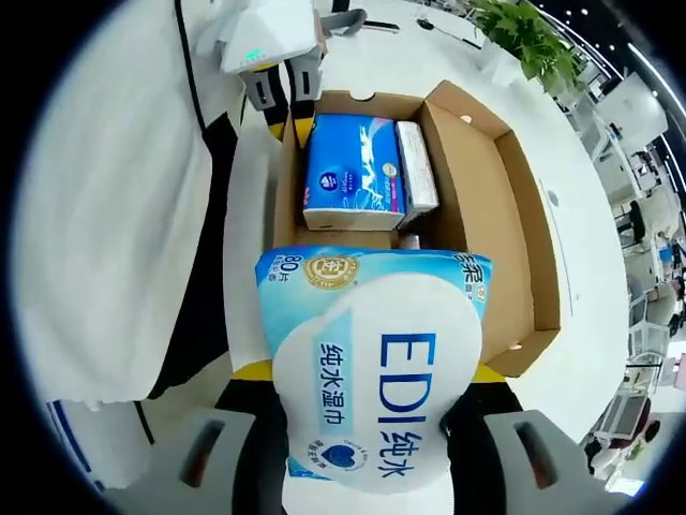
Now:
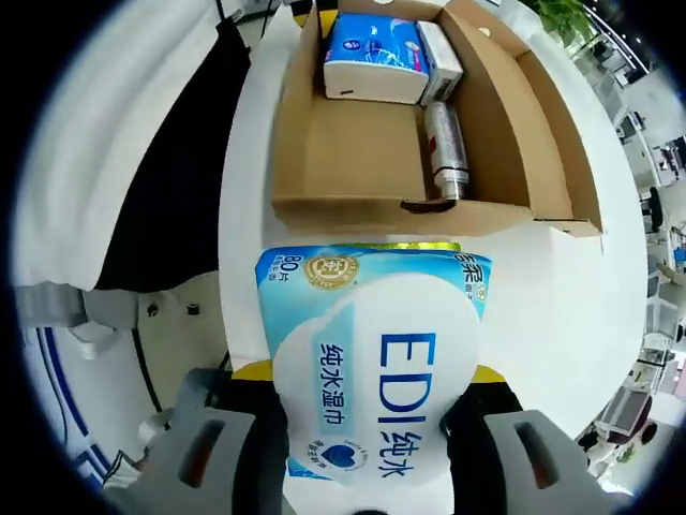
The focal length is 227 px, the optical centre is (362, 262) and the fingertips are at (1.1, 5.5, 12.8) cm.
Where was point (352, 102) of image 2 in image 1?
[331, 232]
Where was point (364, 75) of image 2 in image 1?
[342, 217]
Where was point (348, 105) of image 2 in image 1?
[328, 237]
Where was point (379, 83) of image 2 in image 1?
[357, 220]
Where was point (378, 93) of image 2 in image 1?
[356, 226]
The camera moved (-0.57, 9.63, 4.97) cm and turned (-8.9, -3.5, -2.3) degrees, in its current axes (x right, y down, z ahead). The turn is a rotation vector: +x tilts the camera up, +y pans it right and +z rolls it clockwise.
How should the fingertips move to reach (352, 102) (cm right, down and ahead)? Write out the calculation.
Same point in image 1: (331, 232)
Lens distortion: too large to triangulate
Depth by eye ≈ 19.5 cm
Right of the camera ≈ -1.1 cm
Down from the camera ≈ -16.8 cm
From the fingertips = (right, down, depth) - fingertips = (-1.1, -16.8, 19.5) - (1.1, 5.5, 12.8) = (-2.2, -22.3, 6.7) cm
Between the fingers? no
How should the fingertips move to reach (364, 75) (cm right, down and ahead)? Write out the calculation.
Same point in image 1: (342, 217)
Lens distortion: too large to triangulate
Depth by eye ≈ 15.7 cm
Right of the camera ≈ 0.3 cm
Down from the camera ≈ -17.3 cm
From the fingertips = (right, down, depth) - fingertips = (0.3, -17.3, 15.7) - (1.1, 5.5, 12.8) = (-0.8, -22.8, 2.9) cm
Between the fingers? no
